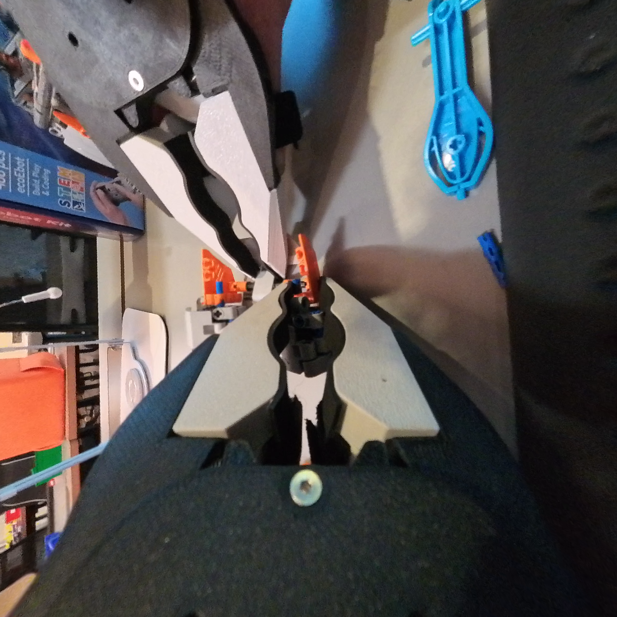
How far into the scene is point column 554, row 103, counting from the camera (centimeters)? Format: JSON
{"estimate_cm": 8.5}

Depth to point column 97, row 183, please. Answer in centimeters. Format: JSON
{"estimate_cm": 32.6}

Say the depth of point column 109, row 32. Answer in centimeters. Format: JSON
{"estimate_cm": 9.3}

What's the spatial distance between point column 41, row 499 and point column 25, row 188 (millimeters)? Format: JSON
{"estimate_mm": 2824}

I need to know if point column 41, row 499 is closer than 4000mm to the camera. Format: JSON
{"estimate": true}

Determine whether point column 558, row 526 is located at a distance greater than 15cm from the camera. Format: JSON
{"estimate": false}

